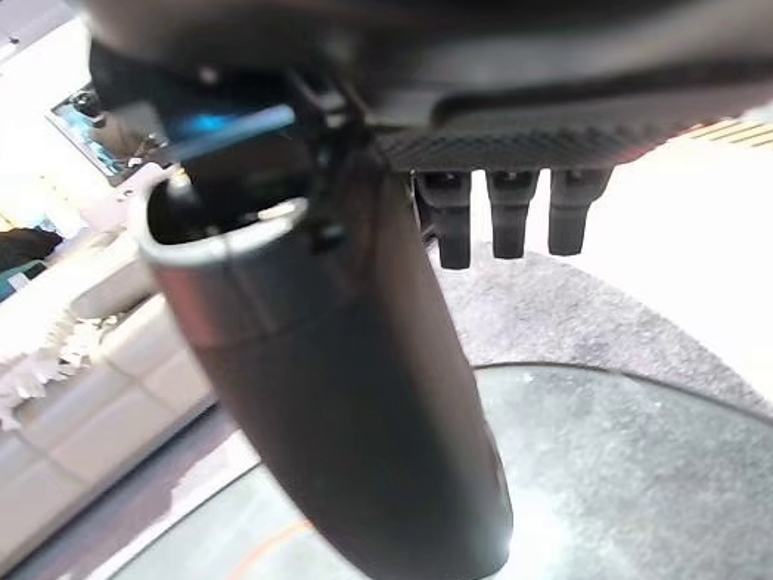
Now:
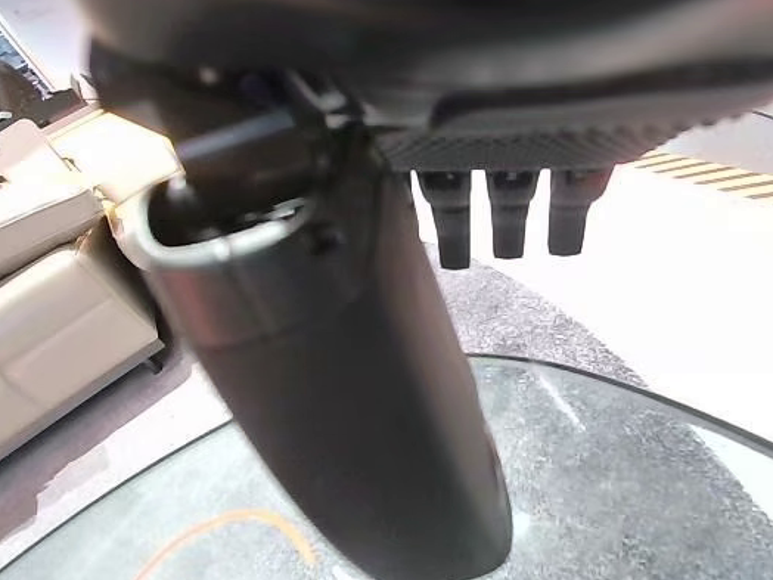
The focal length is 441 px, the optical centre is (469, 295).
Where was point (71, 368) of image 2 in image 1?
[196, 378]
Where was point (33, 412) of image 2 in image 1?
[167, 417]
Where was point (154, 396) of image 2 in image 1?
hidden
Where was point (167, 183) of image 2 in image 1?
on the gripper
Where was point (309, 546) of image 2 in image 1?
hidden
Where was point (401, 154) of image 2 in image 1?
on the gripper
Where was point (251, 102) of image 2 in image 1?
on the gripper
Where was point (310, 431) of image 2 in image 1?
on the gripper
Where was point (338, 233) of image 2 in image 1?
on the gripper
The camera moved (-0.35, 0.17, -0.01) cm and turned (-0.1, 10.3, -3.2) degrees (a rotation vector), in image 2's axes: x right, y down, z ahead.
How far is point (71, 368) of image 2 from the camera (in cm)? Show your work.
In image 1: (196, 378)
Lens distortion: small
Corrected for the turn = (196, 378) rotated by (0.1, -10.3, 3.2) degrees = (66, 369)
Shift in x = 66 - 71 = -5 px, too small to triangulate
Depth ≈ 97.1 cm
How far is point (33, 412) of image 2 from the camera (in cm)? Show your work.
In image 1: (167, 417)
Lens distortion: small
Corrected for the turn = (167, 417) rotated by (0.1, -10.3, 3.2) degrees = (25, 414)
Shift in x = 25 - 33 = -8 px, too small to triangulate
Depth ≈ 94.0 cm
